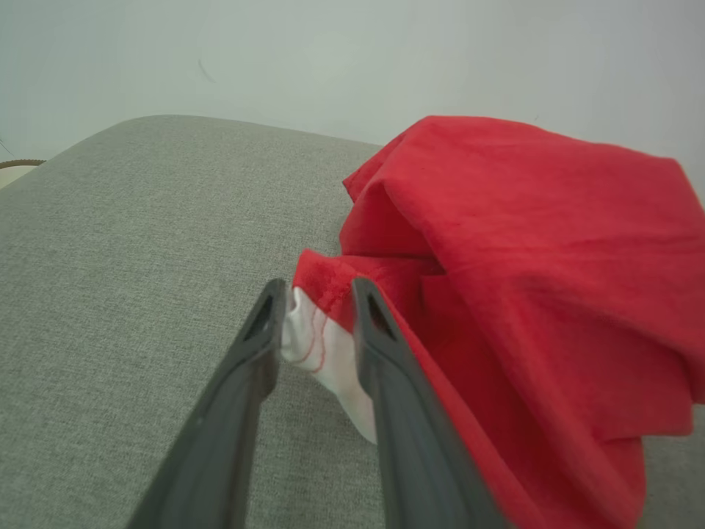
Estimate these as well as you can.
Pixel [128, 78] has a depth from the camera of twenty-one inches.
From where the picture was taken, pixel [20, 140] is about twenty-three inches away.
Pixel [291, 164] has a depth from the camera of thirteen inches.
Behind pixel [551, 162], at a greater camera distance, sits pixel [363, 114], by sixteen inches.
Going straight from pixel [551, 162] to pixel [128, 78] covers twenty-five inches.
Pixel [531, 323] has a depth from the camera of five inches.
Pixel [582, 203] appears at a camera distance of five inches.
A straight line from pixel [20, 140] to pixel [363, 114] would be twenty-five inches long.
